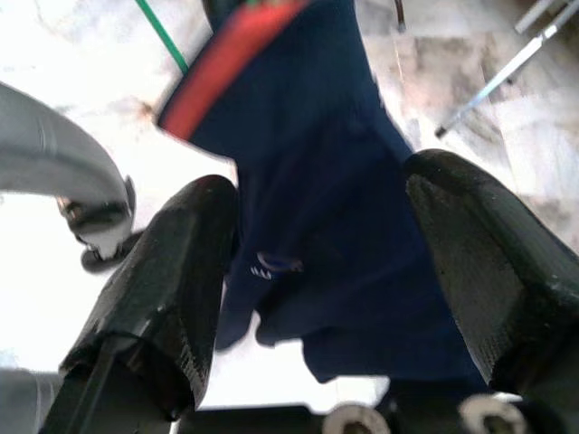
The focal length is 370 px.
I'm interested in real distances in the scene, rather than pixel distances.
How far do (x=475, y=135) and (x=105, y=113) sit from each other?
1.059 m

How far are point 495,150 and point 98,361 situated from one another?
1235mm

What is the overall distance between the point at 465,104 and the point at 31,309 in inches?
51.00

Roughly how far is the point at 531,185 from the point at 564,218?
12.7cm

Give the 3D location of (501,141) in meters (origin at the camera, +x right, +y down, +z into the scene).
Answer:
(0.645, -0.215, 1.110)

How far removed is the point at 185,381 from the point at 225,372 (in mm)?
803

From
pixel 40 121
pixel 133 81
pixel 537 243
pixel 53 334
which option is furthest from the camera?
pixel 133 81

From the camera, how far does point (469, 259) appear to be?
0.071 m

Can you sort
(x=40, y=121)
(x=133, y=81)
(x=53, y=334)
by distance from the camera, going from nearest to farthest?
(x=40, y=121), (x=53, y=334), (x=133, y=81)

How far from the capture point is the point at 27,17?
0.999 metres

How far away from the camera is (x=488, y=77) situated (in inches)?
47.21

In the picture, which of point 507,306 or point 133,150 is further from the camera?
point 133,150

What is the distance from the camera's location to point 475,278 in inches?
2.74

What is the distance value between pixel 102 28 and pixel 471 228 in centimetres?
123.4

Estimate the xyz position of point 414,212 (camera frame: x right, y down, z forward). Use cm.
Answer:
(3.3, 0.0, 9.8)

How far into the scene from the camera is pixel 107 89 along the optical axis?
0.979m

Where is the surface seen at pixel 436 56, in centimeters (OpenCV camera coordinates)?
(47.8, -51.0, 119.2)

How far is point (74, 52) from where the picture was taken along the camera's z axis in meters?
0.997

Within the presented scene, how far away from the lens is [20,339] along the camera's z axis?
0.784 m

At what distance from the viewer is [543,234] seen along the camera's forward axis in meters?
0.062

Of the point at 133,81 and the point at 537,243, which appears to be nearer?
the point at 537,243

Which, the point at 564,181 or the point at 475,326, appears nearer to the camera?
the point at 475,326

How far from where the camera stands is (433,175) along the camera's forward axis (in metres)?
0.087
